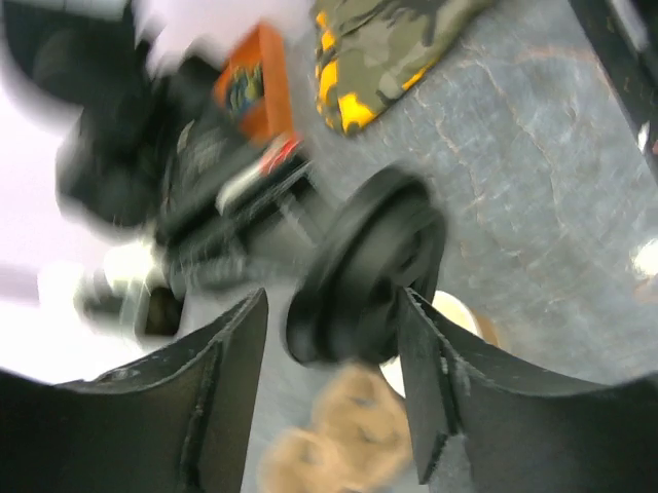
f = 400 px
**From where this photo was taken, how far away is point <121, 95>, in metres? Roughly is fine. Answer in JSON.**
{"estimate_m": 0.21}

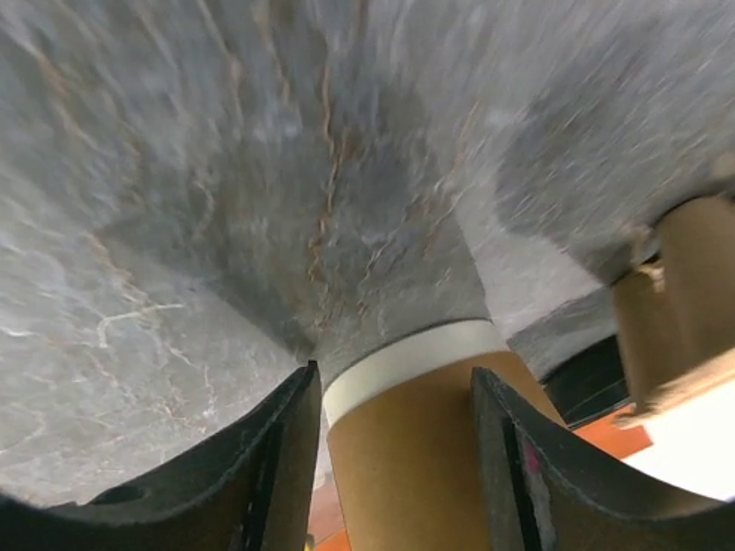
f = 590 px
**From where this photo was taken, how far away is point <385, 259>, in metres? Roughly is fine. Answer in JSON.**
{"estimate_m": 0.12}

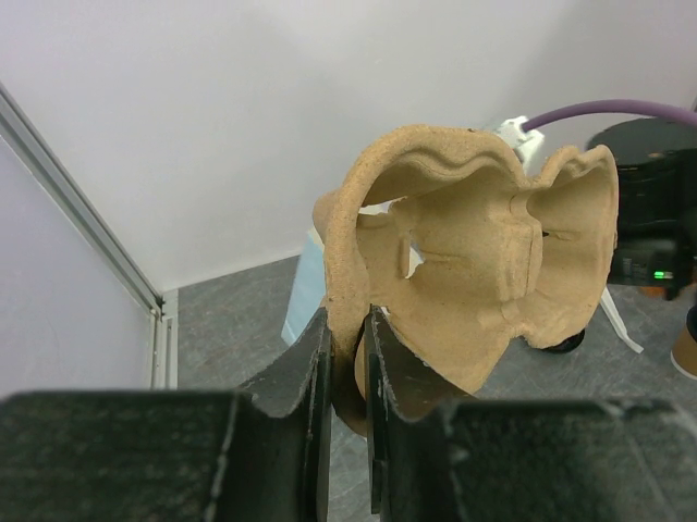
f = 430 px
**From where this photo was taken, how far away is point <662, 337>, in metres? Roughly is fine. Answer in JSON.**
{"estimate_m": 0.67}

